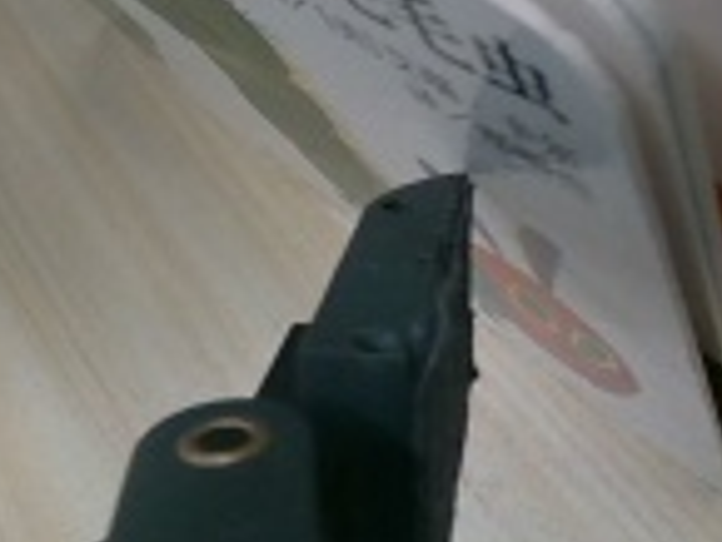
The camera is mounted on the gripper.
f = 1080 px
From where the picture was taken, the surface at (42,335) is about 9.3 in away.
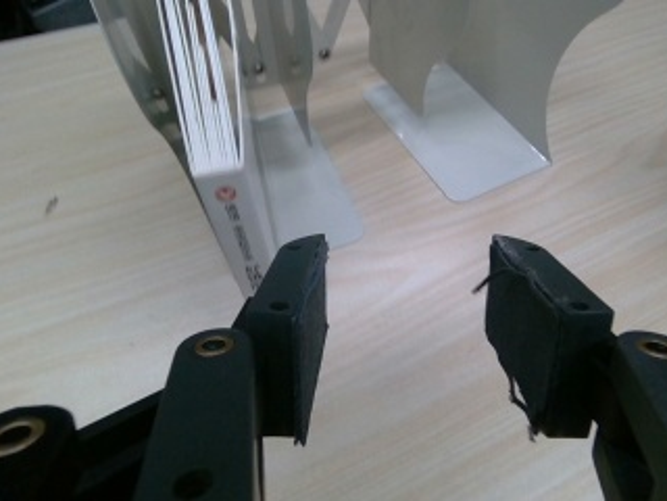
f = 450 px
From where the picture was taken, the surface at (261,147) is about 13.0 in away.
